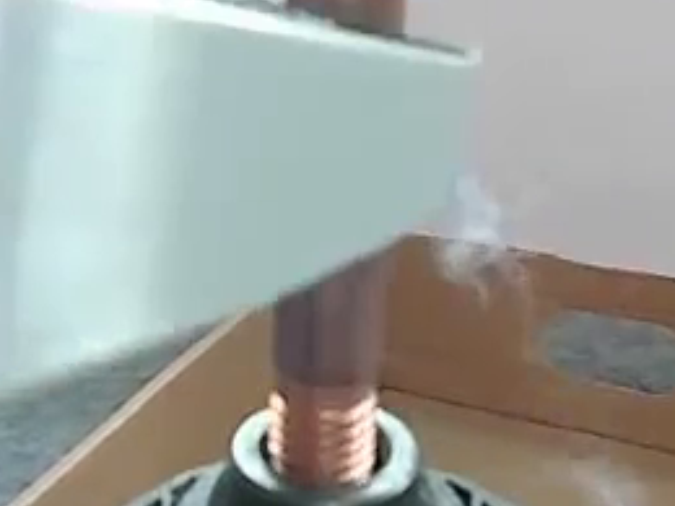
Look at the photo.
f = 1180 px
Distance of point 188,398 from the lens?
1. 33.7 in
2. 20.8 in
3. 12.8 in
3
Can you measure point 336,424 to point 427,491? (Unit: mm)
14 mm
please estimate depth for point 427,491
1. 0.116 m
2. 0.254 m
1
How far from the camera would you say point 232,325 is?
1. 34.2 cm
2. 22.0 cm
1
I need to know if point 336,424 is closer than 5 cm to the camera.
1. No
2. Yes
1
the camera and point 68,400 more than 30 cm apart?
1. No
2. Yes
2
